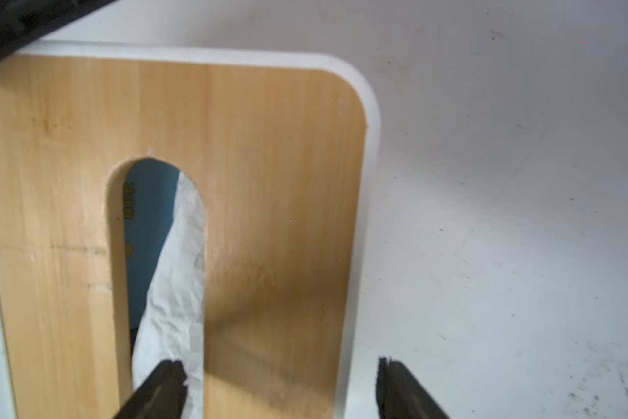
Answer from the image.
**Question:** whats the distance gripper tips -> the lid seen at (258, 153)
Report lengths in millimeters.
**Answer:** 61 millimeters.

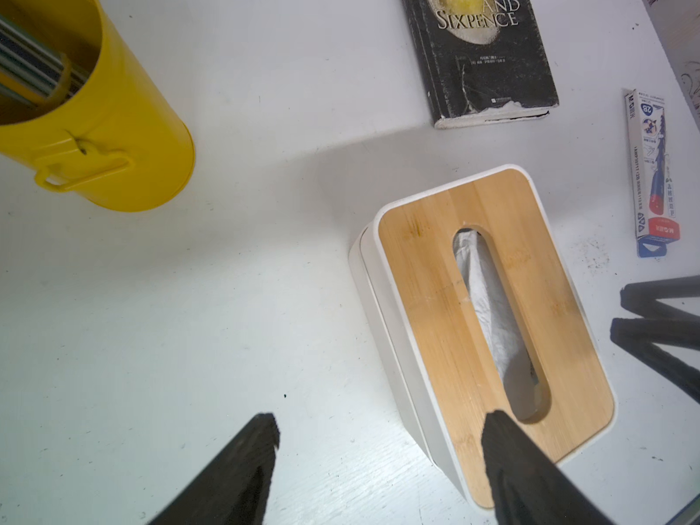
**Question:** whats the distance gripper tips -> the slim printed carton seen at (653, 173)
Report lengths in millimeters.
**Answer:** 449 millimeters.

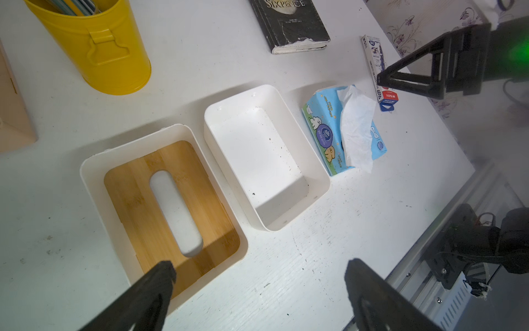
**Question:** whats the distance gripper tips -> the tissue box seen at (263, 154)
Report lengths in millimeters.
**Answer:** 230 millimeters.

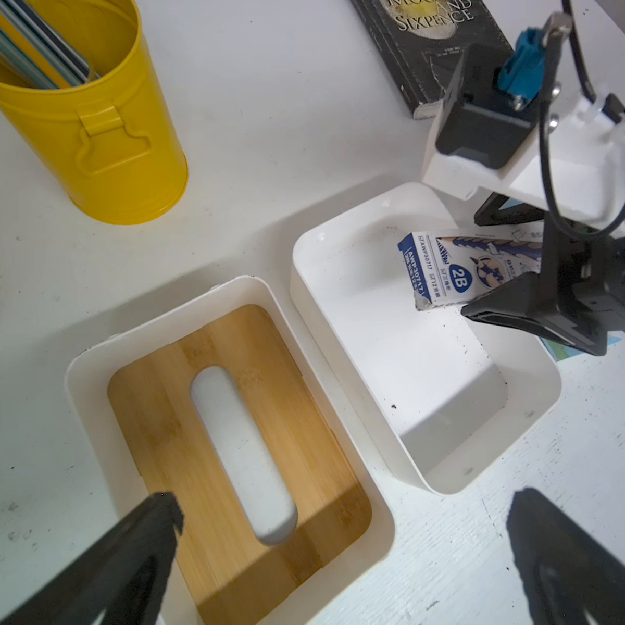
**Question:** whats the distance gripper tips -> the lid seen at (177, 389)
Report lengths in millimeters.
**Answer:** 183 millimeters.

